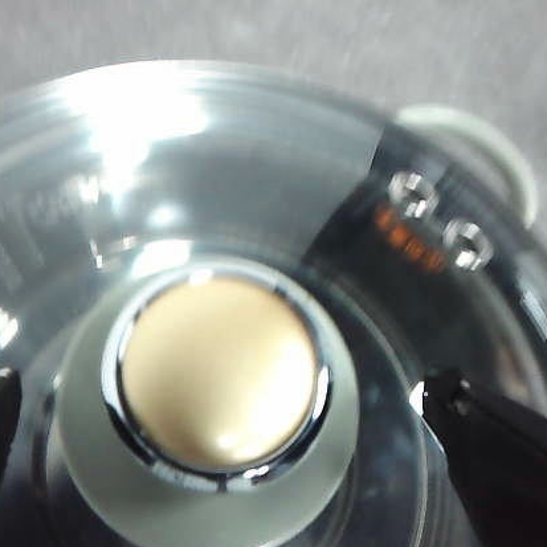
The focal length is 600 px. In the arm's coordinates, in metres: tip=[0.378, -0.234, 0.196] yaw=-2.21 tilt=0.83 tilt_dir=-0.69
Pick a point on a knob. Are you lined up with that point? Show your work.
Knob: pixel (220, 372)
Spot straight below the gripper: (225, 387)
Gap right in the image: about -0.002 m
Gap up in the image: about -0.002 m
Image right, in the arm's axes = (cos(yaw), sin(yaw)) = (cos(-2.21), sin(-2.21)) = (-0.597, -0.803)
Image up, in the arm's axes = (-sin(yaw), cos(yaw)) = (0.803, -0.597)
Move = gap right * image right + gap up * image up = -0.002 * (-0.597, -0.803) + (-0.002) * (0.803, -0.597) = (0.000, 0.003) m
New position = tip + move = (0.378, -0.234) + (0.000, 0.003) = (0.378, -0.231) m
Distance to move = sqrt(0.000^2 + 0.003^2) = 0.003 m
Lined up (within 0.02 m)? 0.003 < 0.02, so yes
